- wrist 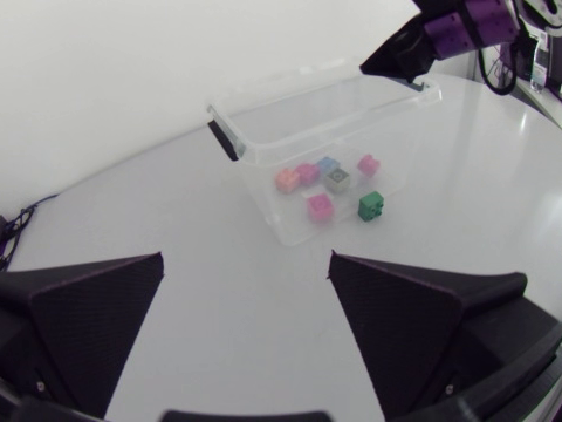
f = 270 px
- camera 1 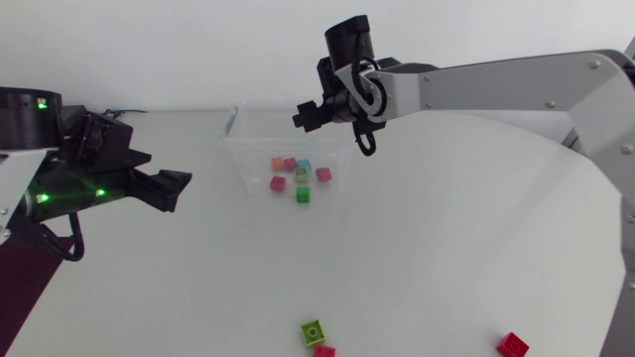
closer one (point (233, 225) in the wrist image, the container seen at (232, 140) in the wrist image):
the container seen at (232, 140) in the wrist image
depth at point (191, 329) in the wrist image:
289 mm
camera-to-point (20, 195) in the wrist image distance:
462 mm
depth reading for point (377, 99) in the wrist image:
401 mm
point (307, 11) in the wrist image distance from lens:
560 mm
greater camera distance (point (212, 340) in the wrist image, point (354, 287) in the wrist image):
point (212, 340) in the wrist image
